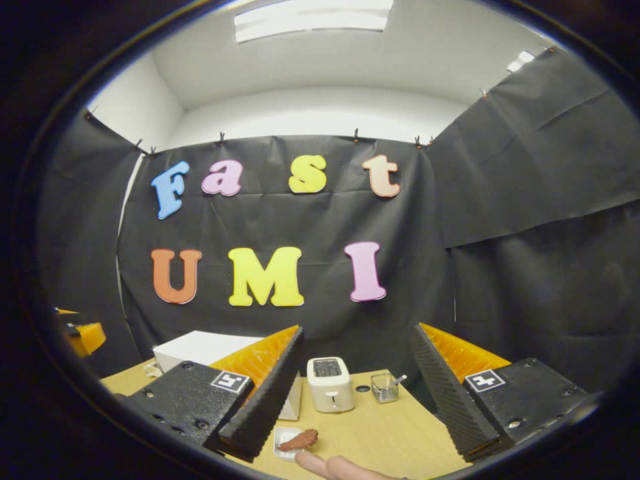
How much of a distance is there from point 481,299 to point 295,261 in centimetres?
86.5

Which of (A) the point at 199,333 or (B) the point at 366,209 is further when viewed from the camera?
(B) the point at 366,209

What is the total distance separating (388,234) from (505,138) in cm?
75.5

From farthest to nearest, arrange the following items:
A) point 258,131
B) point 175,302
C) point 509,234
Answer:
point 258,131 > point 175,302 > point 509,234

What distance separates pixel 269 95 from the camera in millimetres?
1362

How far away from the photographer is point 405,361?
2.764ft

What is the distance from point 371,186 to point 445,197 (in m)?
0.403

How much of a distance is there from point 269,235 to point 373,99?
1.610 metres

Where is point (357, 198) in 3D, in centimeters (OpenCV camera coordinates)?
(18.0, -23.6, 103.3)

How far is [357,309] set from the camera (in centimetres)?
91.2

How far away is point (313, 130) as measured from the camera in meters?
1.194

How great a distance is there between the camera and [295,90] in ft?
4.700

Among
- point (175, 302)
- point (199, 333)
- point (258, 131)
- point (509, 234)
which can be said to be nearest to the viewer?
point (509, 234)

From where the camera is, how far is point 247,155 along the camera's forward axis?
3.559 ft

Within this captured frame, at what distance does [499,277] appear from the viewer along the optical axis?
0.605m

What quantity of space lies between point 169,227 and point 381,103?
1890mm

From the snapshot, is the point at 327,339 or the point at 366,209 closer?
the point at 327,339

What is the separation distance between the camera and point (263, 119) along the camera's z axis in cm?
125.7

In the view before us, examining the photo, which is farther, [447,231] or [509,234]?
[447,231]

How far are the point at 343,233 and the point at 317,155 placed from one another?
0.527 m

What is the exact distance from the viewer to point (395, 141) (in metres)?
1.140

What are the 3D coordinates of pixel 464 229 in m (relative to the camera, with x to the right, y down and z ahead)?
(0.657, -0.059, 0.818)

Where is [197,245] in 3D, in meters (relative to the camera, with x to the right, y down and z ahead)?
(-0.621, 0.024, 0.952)
